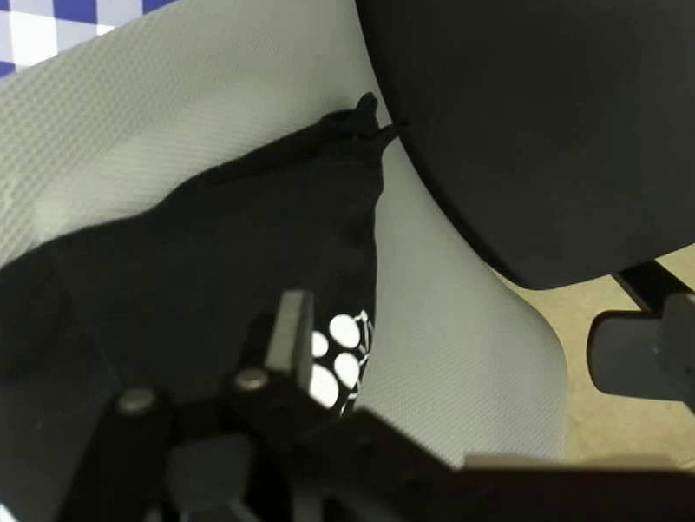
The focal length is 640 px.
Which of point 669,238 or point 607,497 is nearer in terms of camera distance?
point 607,497

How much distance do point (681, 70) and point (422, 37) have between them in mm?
299

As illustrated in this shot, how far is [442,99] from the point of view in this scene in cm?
74.4

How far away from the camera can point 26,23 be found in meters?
0.550

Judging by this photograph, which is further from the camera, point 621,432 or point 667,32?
point 621,432

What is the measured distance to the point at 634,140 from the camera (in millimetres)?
748

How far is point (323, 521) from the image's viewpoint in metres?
0.097

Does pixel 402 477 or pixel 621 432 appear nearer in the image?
pixel 402 477

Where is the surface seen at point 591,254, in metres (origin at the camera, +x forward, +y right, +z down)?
(0.813, 0.315, -0.008)

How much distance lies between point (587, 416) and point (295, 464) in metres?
1.579

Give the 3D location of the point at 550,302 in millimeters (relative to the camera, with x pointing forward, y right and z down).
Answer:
(1403, 451, 92)

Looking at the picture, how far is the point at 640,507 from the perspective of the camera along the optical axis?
0.291 ft

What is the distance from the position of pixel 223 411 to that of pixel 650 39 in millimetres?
743

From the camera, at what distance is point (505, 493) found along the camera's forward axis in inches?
3.35

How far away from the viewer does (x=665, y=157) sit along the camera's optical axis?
2.473ft

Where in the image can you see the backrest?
(595, 103)

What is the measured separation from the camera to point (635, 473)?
9.6 cm

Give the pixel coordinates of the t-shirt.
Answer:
(224, 260)

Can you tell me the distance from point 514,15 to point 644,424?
1.161 m
